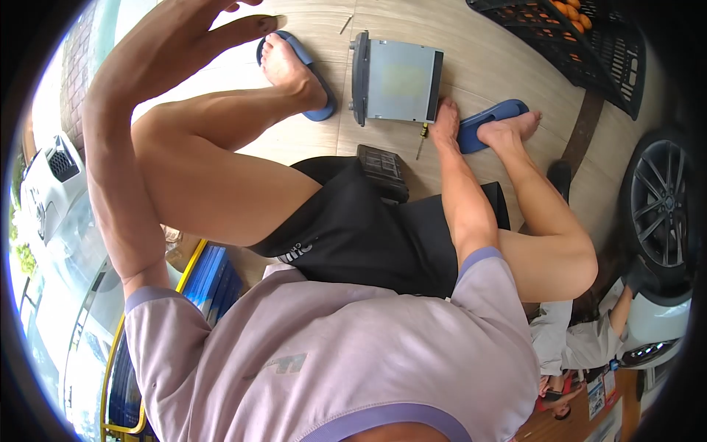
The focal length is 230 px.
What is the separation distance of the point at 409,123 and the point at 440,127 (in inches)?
4.73

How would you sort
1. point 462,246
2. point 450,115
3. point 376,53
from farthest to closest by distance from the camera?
point 450,115 > point 376,53 > point 462,246

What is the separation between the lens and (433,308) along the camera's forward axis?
0.242 meters

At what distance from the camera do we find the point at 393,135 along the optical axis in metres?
0.575

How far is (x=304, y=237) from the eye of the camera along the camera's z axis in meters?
0.329

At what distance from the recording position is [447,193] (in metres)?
0.388

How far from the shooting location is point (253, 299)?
0.238 meters

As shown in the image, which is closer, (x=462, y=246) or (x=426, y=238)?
(x=462, y=246)

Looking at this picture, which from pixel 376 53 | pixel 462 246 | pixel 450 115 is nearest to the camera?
pixel 462 246

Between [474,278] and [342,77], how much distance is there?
51.9 cm

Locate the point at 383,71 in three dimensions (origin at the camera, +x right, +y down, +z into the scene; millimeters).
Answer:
(58, -313, 374)

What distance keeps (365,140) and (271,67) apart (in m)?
0.321

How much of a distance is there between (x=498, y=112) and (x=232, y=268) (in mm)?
1047

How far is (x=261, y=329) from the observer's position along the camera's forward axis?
0.638 feet

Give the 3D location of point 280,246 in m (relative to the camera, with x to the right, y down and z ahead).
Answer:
(-0.112, 0.029, 0.329)

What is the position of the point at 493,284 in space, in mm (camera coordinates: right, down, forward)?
(175, 73, 238)

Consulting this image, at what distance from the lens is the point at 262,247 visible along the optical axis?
0.327 meters

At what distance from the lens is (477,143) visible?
1.750 feet

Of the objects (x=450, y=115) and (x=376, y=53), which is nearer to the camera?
(x=376, y=53)

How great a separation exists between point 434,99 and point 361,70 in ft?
0.546

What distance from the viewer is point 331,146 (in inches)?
23.71

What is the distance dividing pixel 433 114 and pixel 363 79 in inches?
6.75
